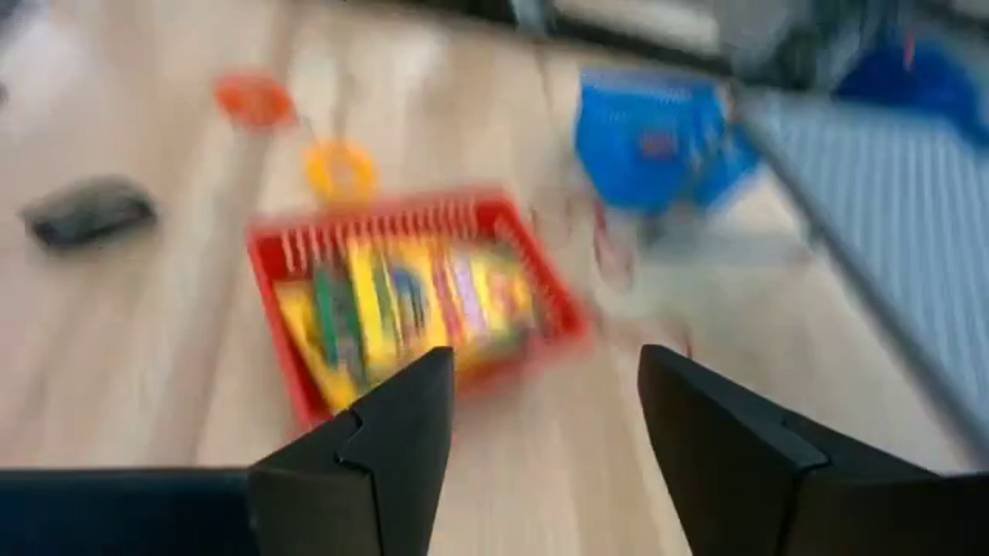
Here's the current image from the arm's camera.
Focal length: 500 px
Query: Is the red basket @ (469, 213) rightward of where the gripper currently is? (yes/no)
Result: no
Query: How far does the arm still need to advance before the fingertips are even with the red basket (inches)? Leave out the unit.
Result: 8
